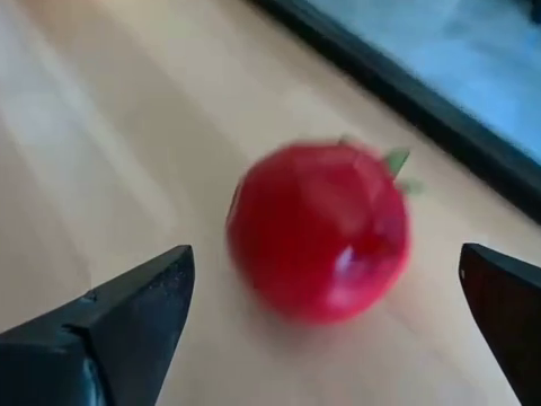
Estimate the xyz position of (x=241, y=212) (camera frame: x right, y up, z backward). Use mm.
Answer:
(-10, -3, -131)

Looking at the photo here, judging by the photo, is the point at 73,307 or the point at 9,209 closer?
the point at 73,307

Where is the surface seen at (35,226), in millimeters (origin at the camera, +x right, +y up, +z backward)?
(-108, -11, -172)

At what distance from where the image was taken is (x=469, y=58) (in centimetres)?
195.8

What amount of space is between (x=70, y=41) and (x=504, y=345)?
29.4 centimetres

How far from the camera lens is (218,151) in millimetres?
206

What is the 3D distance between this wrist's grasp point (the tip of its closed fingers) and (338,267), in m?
0.01

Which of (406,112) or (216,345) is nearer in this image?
(216,345)

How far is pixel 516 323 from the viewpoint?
80 mm

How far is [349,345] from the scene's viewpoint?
151 mm

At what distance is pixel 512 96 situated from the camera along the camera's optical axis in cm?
178.1

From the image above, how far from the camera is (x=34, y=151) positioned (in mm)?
197

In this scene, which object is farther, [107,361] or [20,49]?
[20,49]

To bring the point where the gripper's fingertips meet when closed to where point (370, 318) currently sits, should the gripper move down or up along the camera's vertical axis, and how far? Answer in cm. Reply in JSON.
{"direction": "down", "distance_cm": 3.2}

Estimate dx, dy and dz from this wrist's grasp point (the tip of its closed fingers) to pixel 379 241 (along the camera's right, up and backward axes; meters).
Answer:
(0.019, 0.006, -0.008)

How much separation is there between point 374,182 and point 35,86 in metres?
0.21

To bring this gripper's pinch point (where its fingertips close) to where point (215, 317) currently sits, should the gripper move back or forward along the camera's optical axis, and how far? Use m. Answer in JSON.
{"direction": "forward", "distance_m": 0.046}

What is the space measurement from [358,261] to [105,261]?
4.44 inches

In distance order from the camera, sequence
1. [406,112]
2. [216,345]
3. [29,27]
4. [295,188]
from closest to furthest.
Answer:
1. [295,188]
2. [216,345]
3. [406,112]
4. [29,27]

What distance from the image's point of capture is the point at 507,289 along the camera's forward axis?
83mm

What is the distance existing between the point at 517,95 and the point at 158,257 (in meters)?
2.21

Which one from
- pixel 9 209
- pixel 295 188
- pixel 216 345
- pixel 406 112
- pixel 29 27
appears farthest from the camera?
pixel 29 27

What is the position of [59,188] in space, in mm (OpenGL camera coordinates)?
(-104, 7, -185)

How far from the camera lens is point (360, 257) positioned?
0.379 feet

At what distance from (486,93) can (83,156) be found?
2.05 metres

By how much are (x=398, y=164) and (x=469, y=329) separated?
0.10 m

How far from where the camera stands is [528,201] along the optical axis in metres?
0.19
